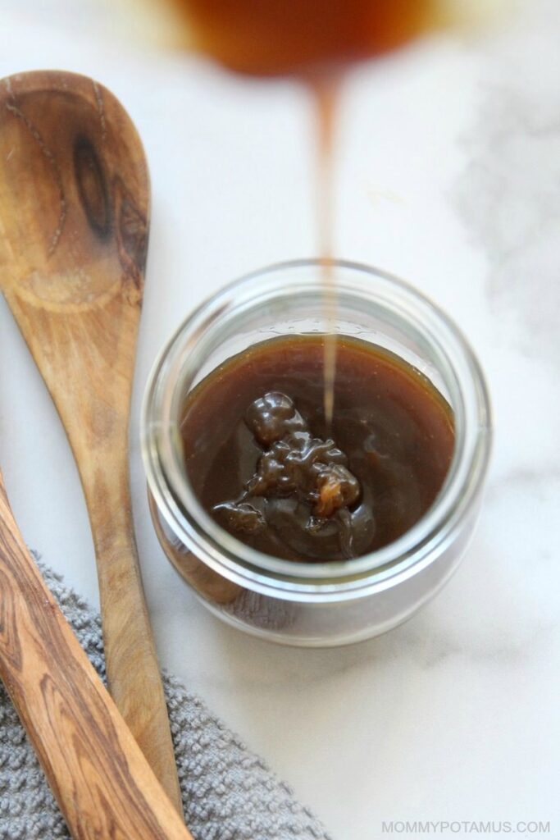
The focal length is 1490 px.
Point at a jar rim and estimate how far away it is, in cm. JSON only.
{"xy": [315, 571], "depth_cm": 30.6}
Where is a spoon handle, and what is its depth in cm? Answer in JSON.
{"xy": [128, 613], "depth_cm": 35.5}
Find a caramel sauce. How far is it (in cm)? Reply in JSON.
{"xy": [311, 458], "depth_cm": 32.5}
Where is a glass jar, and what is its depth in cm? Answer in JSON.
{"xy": [325, 583], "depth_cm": 30.9}
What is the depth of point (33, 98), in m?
0.382
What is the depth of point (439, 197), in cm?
39.4
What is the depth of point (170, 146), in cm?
40.0
